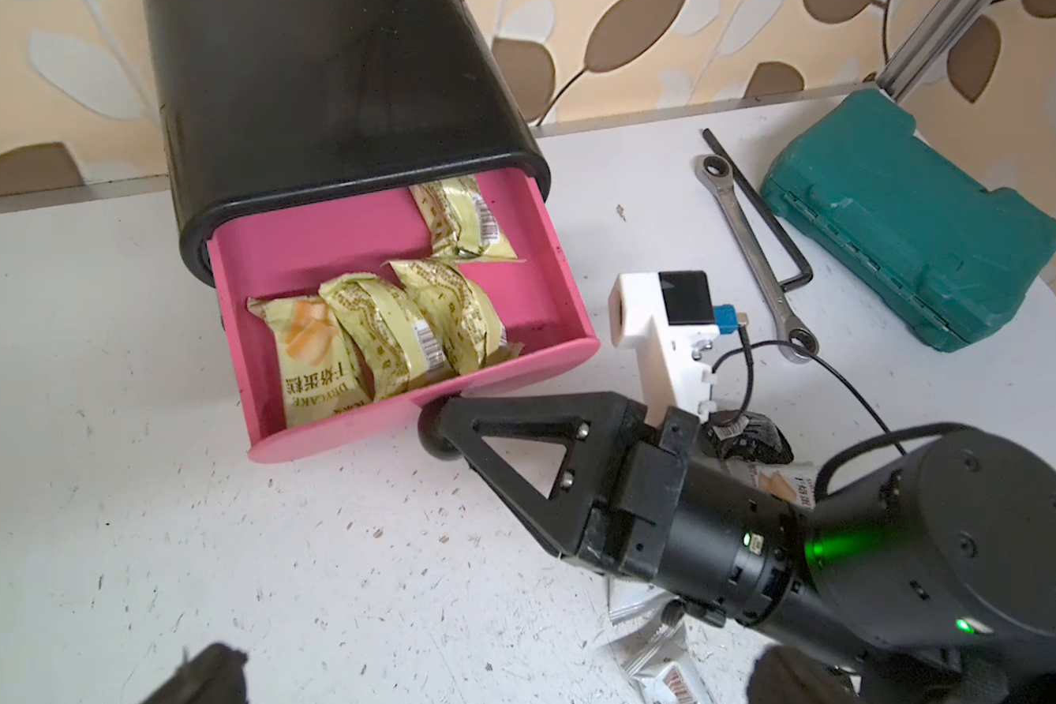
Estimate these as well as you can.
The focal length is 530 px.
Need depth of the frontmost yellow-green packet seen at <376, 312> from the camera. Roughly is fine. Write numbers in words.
eleven inches
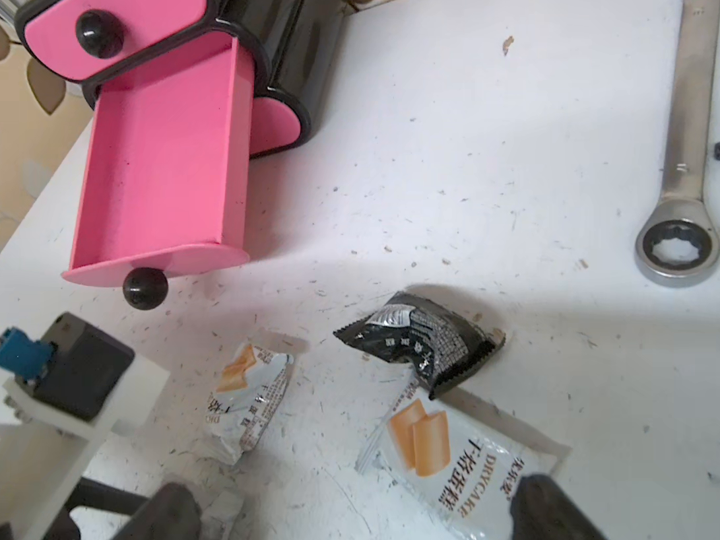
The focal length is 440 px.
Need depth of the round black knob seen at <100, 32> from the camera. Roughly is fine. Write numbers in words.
thirteen inches
